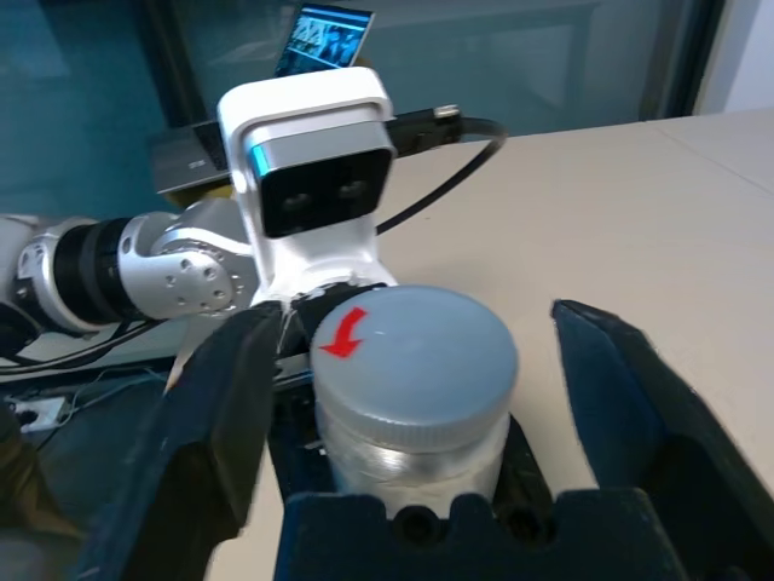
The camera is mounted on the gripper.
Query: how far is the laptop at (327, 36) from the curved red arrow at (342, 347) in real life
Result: About 31.8 in
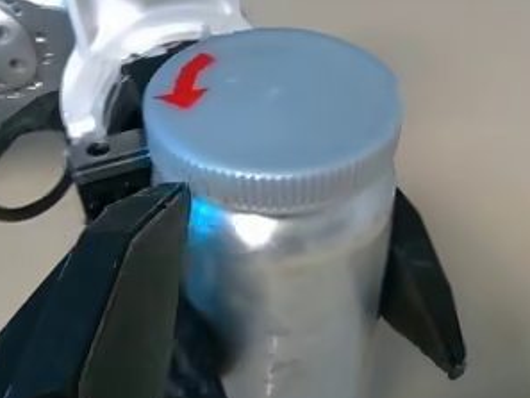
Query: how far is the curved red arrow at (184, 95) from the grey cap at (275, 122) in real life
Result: About 0.9 in
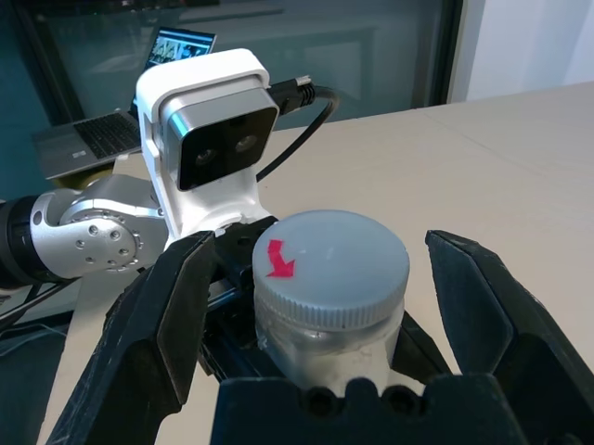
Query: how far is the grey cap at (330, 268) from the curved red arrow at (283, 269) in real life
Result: About 0.6 in
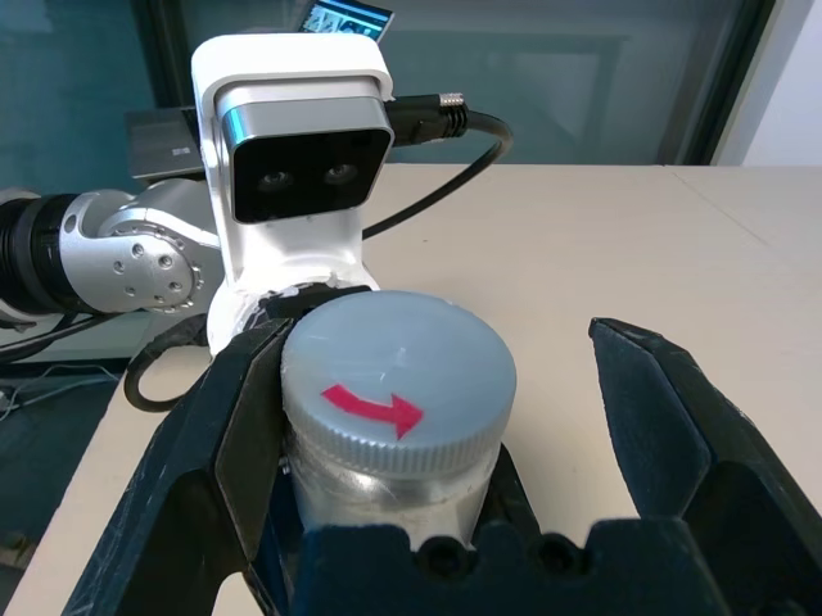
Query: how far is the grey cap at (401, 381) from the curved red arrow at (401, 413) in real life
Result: About 0.3 in
